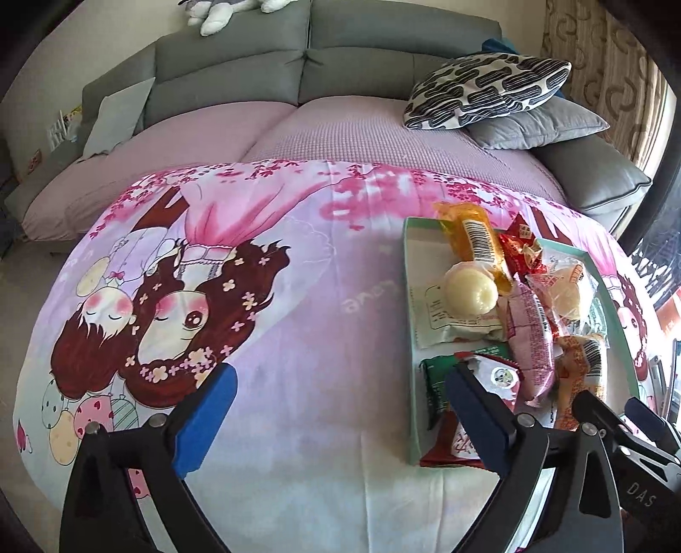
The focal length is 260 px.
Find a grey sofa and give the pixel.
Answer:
(362, 51)

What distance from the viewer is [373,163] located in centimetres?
39.8

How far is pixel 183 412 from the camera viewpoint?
70 mm

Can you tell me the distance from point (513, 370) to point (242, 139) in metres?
0.691

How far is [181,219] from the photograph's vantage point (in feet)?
0.964

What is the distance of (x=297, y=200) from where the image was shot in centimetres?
32.6

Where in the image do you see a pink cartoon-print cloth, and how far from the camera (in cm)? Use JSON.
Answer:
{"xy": [297, 323], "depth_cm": 22.3}

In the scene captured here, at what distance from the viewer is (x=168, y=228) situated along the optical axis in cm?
28.3

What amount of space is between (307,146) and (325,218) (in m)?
0.244

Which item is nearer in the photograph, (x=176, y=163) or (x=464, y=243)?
(x=464, y=243)

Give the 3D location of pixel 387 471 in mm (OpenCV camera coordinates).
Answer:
(33, 126, 151)

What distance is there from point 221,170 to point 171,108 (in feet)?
2.764

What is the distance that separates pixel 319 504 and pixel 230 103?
43.96 inches

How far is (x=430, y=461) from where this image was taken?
127 mm

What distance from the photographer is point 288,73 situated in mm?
702

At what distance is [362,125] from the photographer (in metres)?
0.473

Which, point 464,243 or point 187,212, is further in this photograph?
point 187,212

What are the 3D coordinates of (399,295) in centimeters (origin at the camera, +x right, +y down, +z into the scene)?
(5.6, 0.2, 23.9)

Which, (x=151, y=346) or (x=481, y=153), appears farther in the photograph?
(x=481, y=153)
